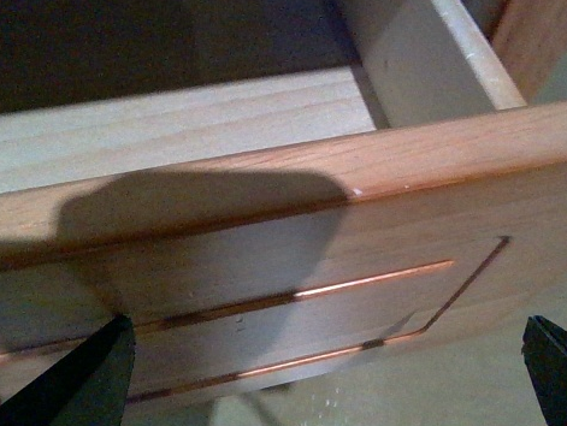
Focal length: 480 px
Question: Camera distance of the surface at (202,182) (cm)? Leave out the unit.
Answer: 8.0

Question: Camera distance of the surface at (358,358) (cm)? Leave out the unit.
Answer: 19.4

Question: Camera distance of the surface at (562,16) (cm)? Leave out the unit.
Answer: 17.3

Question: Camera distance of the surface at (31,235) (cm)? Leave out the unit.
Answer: 7.5

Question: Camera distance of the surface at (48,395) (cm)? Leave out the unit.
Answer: 7.3

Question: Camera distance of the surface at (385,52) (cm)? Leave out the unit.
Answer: 21.7

